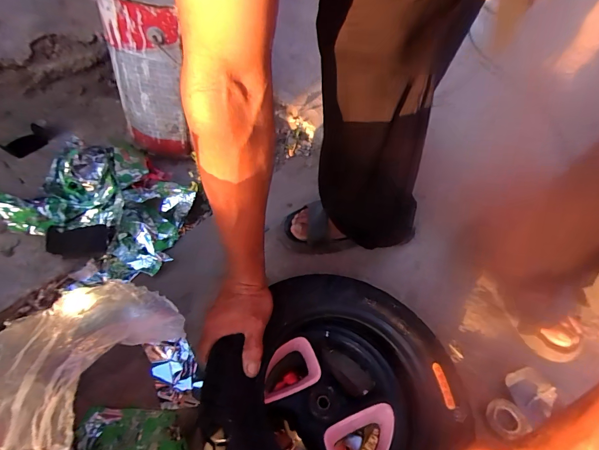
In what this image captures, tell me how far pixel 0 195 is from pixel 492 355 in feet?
3.19

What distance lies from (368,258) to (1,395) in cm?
62.6

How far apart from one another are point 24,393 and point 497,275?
0.75 m

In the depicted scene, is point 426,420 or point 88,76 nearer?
point 426,420

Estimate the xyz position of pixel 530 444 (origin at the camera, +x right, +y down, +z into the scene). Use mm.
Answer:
(206, 197, 327)

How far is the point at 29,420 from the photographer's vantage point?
0.21 meters

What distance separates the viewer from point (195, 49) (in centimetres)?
27.4

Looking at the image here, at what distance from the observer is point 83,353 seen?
269 millimetres

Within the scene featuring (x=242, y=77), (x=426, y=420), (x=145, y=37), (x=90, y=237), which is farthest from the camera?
(x=90, y=237)

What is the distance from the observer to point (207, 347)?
45.6cm

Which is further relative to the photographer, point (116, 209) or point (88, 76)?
point (88, 76)

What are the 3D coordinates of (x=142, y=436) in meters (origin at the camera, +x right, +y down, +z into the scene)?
(-0.218, 0.293, 0.472)

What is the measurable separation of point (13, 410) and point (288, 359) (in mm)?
396

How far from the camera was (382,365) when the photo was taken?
0.51 metres

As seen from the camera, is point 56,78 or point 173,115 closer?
point 173,115

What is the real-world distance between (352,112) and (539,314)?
1.679ft

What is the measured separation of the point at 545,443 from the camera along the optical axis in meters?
0.31

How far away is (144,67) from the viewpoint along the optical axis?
2.182ft

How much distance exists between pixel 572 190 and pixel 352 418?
0.59 m

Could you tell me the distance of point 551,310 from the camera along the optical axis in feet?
2.13

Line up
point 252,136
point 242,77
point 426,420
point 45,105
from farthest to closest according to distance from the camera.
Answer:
point 45,105 → point 426,420 → point 252,136 → point 242,77

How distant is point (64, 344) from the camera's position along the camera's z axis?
0.26 meters

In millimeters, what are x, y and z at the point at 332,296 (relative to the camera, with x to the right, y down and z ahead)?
(49, 106, 522)
